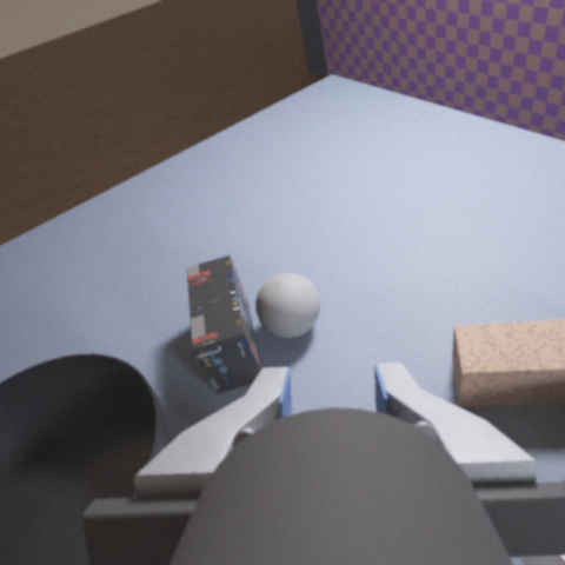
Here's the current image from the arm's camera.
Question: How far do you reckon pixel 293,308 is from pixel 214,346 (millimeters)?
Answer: 71 millimeters.

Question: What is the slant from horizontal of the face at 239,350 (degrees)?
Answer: 90 degrees.

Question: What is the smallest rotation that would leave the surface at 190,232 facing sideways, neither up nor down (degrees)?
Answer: 90 degrees.

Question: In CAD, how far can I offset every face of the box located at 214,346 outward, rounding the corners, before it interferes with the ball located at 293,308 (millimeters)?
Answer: 8 millimeters.

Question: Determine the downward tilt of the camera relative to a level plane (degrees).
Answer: 43 degrees.

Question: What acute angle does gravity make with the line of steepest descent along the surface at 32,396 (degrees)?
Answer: 10 degrees.

